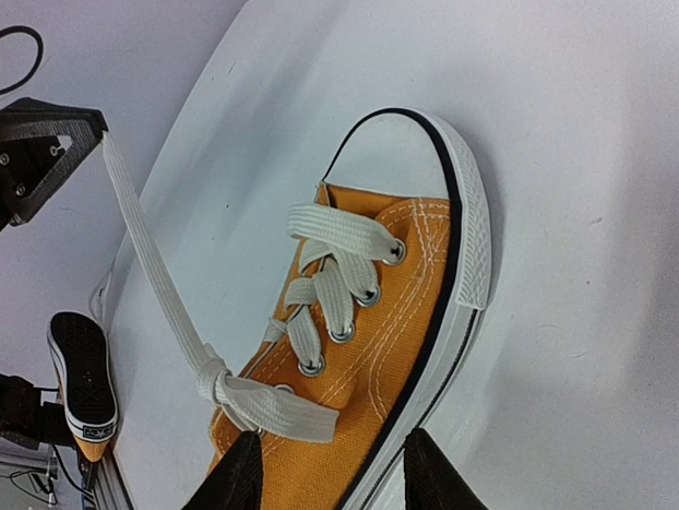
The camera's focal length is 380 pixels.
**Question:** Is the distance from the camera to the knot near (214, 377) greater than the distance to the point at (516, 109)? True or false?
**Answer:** False.

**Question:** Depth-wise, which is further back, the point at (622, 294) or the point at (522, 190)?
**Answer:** the point at (522, 190)

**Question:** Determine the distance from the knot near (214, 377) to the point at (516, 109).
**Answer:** Somewhere around 17.4 centimetres.

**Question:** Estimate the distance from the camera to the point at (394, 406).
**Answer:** I'd estimate 12.6 centimetres.

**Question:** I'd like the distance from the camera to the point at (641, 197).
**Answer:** Somewhere near 11.0 centimetres.

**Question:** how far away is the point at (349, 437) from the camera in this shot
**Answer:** Looks like 12.5 centimetres.

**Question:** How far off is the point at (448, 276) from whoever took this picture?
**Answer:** Somewhere near 12.8 centimetres.

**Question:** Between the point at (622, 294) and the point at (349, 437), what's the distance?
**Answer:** They're about 11.1 centimetres apart.

